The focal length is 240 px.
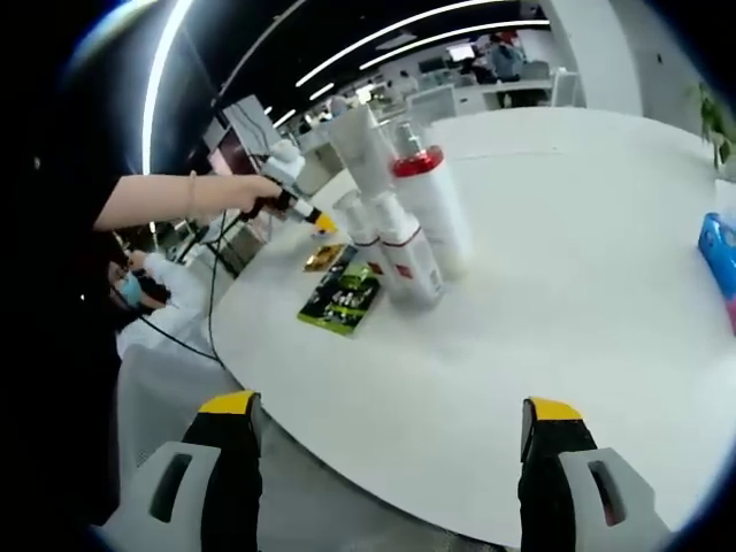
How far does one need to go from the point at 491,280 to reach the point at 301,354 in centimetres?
22.7

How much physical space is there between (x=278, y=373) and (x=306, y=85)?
5.564 metres

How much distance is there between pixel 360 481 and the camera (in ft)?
0.471

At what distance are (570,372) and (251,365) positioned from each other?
0.371 m

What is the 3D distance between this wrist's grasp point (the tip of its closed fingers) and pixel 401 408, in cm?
6.7

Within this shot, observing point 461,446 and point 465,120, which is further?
point 465,120

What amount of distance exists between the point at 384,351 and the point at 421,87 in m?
4.861

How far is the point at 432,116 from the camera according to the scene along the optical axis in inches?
60.03

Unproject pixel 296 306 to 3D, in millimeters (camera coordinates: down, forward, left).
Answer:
(32, 345, 128)

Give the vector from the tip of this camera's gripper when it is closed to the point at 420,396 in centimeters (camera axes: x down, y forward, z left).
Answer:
(3.4, 5.2, -1.9)

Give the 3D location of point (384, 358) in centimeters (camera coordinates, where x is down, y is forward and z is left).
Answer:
(6.8, 22.0, -0.2)

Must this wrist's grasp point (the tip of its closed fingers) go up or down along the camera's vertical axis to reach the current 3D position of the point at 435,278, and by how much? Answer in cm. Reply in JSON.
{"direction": "up", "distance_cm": 6.1}

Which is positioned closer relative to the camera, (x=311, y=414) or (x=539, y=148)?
(x=311, y=414)

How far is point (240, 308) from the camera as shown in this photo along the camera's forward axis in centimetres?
43.8

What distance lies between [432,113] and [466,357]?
1.936 meters

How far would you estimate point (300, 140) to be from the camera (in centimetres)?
311.7

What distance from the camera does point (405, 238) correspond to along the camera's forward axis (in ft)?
0.590

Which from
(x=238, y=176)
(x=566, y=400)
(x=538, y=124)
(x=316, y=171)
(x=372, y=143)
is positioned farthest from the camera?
(x=316, y=171)

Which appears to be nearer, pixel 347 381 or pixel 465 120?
pixel 347 381

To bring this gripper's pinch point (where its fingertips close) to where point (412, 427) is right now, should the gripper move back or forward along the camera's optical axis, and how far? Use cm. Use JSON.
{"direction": "forward", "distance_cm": 3.5}

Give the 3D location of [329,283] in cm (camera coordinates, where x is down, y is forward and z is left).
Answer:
(-0.3, 33.9, 7.5)

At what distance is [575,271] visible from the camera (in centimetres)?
18.2

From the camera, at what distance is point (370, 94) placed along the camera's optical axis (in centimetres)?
376.0

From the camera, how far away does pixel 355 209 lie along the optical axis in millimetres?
187

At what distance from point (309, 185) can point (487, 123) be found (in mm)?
3510

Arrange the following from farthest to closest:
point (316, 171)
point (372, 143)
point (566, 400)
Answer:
1. point (316, 171)
2. point (372, 143)
3. point (566, 400)

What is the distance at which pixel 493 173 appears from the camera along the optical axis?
0.372m
